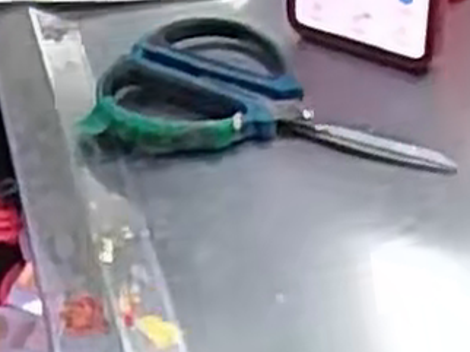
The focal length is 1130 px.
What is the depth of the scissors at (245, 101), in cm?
50.7
